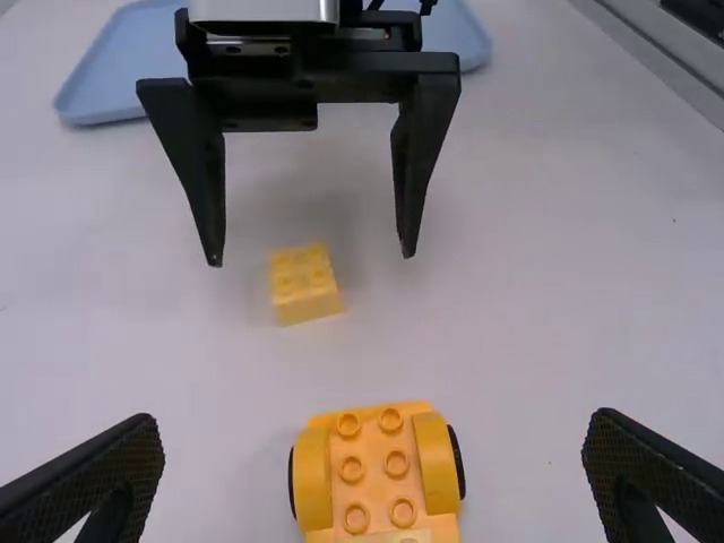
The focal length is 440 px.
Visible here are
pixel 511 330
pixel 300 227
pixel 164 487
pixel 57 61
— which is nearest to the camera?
pixel 164 487

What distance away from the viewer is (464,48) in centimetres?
38.4

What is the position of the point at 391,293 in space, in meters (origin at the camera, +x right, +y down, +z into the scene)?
(0.011, 0.009, 0.234)

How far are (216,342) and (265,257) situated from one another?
2.32 inches

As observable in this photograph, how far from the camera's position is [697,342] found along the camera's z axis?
203mm

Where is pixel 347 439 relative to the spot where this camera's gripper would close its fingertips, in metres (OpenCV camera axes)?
(-0.009, 0.027, 0.071)

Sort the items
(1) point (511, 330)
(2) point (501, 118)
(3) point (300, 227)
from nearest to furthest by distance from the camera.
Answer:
(1) point (511, 330) < (3) point (300, 227) < (2) point (501, 118)

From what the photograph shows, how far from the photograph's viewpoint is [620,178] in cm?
27.9

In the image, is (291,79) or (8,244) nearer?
(291,79)

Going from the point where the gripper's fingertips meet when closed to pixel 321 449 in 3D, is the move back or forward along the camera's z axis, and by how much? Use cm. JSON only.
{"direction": "forward", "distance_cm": 6.2}

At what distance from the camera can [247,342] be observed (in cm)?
22.2

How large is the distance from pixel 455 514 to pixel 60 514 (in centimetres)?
12.0

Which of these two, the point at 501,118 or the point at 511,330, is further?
the point at 501,118

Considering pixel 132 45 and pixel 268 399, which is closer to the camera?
pixel 268 399

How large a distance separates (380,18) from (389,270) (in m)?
0.122

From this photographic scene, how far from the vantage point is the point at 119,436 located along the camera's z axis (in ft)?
0.263

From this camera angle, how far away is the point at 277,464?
0.183 meters

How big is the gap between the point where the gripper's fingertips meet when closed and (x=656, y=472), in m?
0.052

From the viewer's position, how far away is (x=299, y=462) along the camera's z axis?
15.4cm

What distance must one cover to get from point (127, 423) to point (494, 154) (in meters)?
0.279

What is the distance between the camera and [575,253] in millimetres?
242

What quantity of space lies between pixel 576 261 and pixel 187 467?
0.707 ft

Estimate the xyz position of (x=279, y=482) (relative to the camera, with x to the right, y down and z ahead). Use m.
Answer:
(-0.037, 0.084, 0.178)

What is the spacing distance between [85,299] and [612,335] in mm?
281

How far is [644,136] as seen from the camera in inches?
12.01

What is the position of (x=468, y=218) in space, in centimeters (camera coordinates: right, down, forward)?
(5.8, -3.4, 26.6)

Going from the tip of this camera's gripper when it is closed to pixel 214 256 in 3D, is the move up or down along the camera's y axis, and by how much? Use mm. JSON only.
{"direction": "up", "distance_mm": 43}
